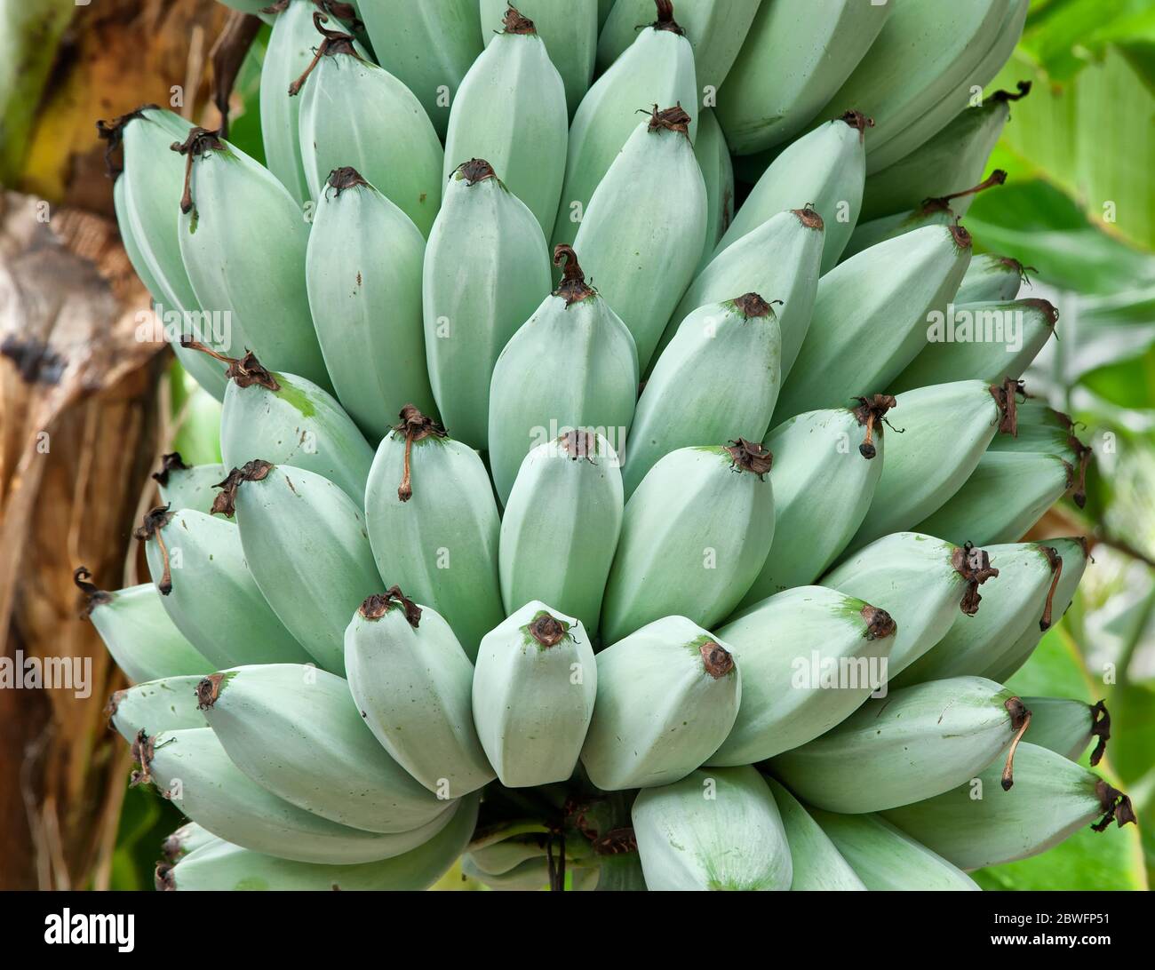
distance from camera to the green banana at 323,878:
56.5 centimetres
